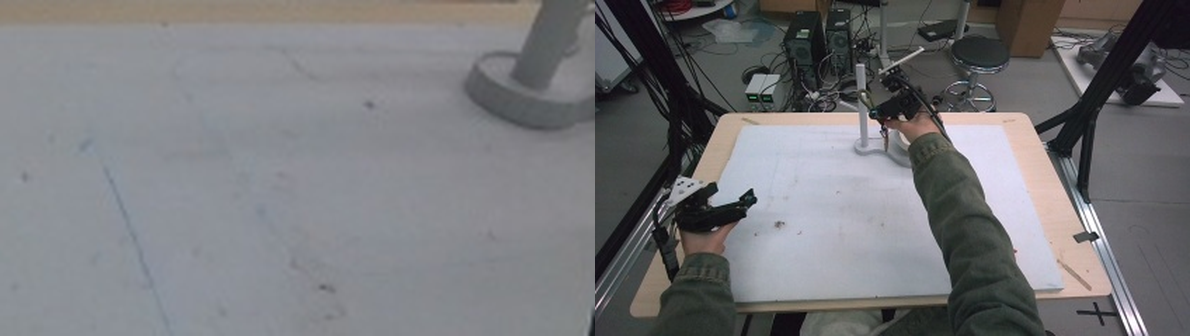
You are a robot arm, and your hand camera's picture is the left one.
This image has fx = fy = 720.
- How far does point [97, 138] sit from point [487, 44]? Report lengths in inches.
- 10.6in
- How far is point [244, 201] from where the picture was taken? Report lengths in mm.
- 287mm
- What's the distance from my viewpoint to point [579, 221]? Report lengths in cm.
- 33.1cm
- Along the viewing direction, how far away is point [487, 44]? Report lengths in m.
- 0.474m
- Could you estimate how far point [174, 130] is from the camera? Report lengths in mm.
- 319mm
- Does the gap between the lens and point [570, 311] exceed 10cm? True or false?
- True
